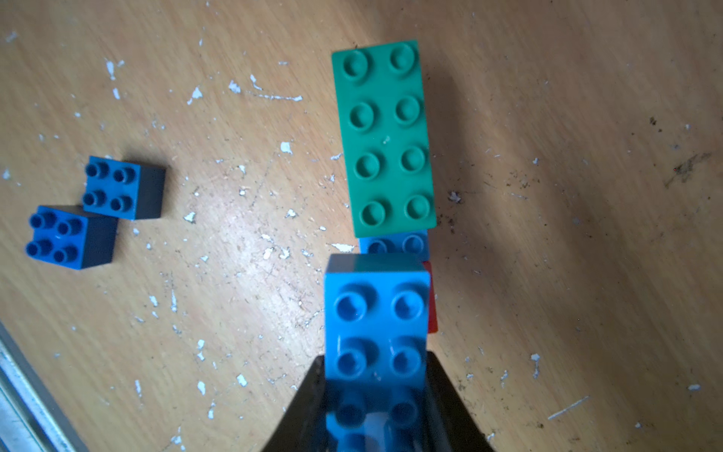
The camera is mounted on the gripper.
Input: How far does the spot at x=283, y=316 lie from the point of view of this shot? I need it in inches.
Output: 6.8 inches
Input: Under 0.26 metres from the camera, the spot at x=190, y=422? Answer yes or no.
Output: yes
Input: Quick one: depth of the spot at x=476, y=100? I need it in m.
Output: 0.163 metres
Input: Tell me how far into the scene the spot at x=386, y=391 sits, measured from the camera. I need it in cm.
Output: 7.1 centimetres
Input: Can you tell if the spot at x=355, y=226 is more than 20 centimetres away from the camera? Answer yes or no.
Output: no
